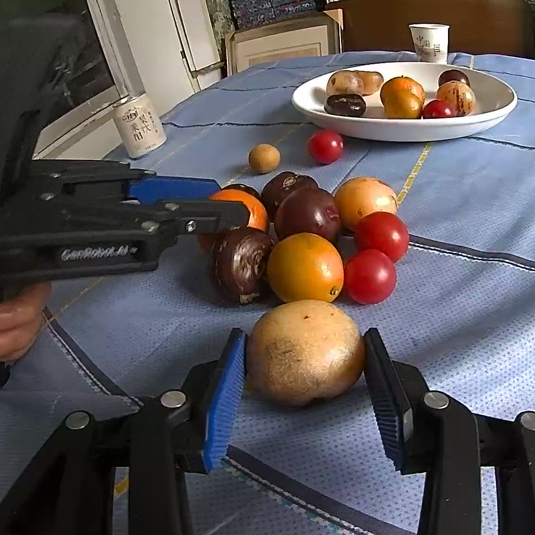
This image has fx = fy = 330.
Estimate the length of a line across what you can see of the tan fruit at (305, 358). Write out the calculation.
Physical size ~ 3.9 cm
Edges: (303, 406), (309, 299)
Apparent size = sqrt((309 - 303)**2 + (406 - 299)**2) = 107 px
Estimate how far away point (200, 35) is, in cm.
140.3
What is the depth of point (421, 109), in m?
0.280
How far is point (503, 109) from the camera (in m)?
0.246
